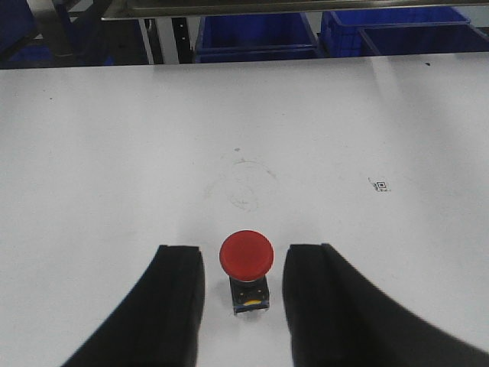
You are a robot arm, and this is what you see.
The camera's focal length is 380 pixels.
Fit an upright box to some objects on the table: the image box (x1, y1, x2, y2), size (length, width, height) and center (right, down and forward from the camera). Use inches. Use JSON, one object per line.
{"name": "black bottle with red cap", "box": [219, 230, 274, 313], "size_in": [1.6, 1.4, 3.1], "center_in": [0.1, 3.0, 11.8]}

